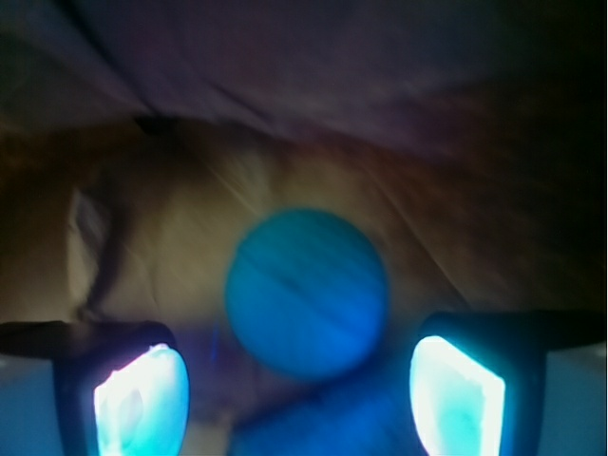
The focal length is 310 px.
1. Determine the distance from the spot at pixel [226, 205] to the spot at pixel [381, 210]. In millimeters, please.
Around 50 millimeters
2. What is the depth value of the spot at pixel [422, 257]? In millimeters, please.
Around 100 millimeters
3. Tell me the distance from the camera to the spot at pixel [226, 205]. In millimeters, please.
Around 96 millimeters
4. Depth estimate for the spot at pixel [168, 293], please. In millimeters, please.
Around 89 millimeters
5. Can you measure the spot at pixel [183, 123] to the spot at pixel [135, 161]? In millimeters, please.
Around 19 millimeters
